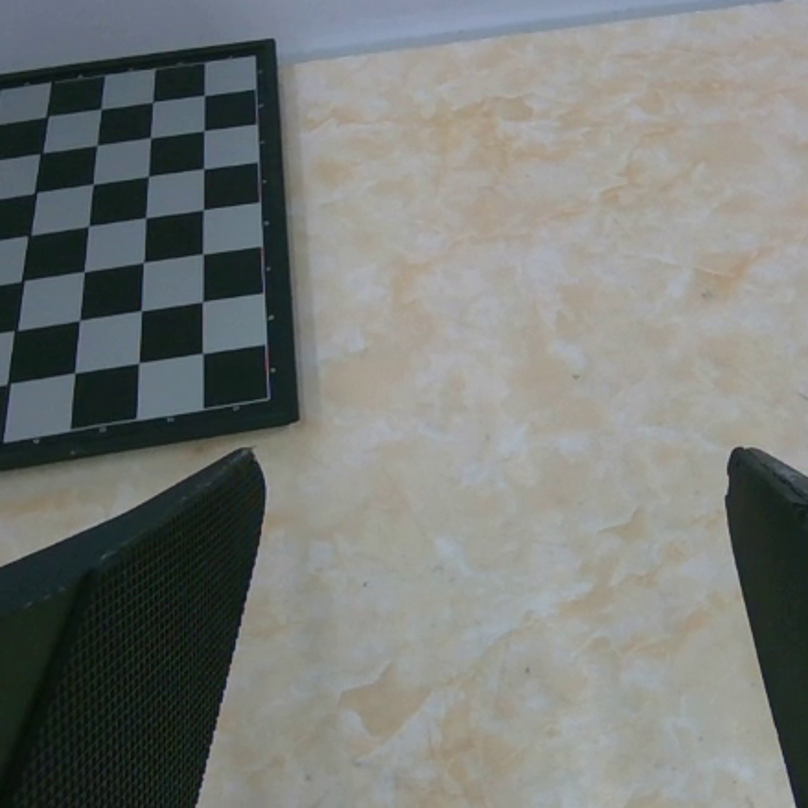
Prompt: quick check: the checkerboard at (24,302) left or right of the tool tip
Response: left

Prompt: Suppose you drive the end effector forward by 10 centimetres. Would you still come up short of the checkerboard?
Response: yes

